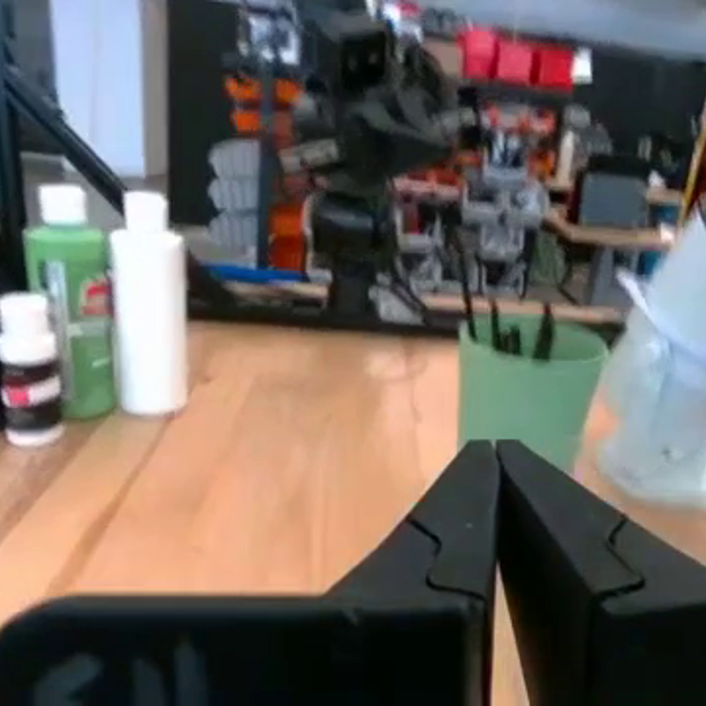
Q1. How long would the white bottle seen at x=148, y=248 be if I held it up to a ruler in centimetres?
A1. Estimated 16.4 cm.

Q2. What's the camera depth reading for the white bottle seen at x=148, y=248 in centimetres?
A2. It's 44.0 cm away.

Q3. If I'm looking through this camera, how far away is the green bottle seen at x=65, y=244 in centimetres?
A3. I'd say 42.2 cm.

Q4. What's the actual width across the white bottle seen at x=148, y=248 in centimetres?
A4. Around 4.7 cm, I'd say.

